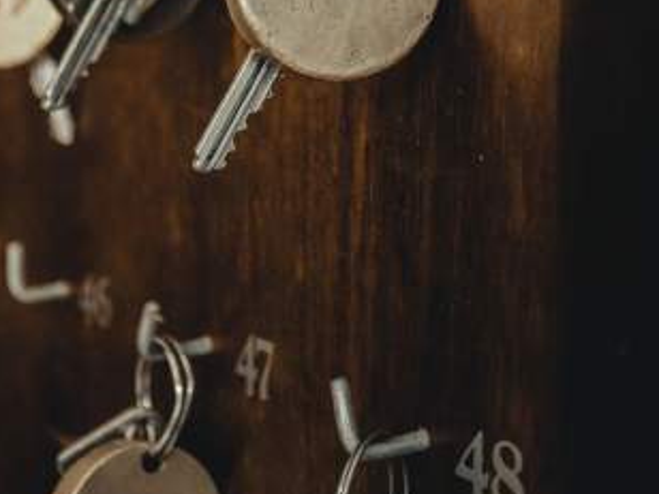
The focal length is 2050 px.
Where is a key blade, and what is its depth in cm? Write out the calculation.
Pixel: (236, 110)
Edge pixels: (200, 172), (268, 56)
Apparent size = √((268 - 200)² + (172 - 56)²) = 134 px
True size ≈ 2.5 cm
Depth = focal length × true size / apparent size = 2050 × 2.5 / 134 = 38.2 cm
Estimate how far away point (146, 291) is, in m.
0.496
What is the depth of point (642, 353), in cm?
39.3
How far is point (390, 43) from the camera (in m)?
0.385
